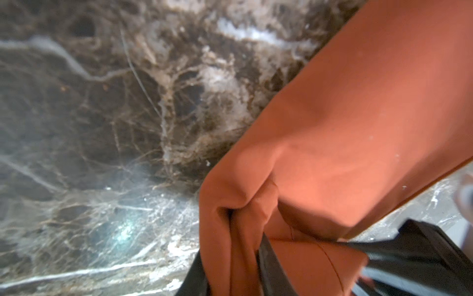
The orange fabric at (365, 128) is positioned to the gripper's right.
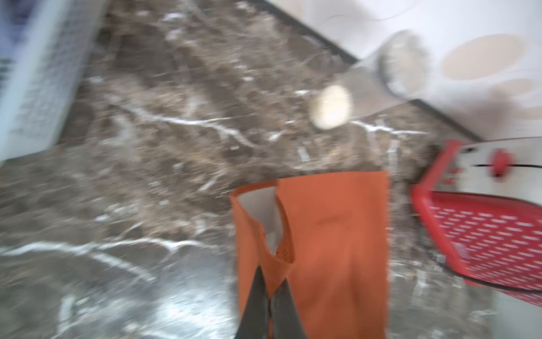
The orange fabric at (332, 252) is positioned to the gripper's right.
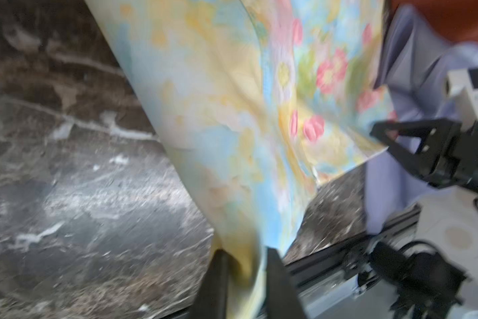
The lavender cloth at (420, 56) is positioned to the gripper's right.
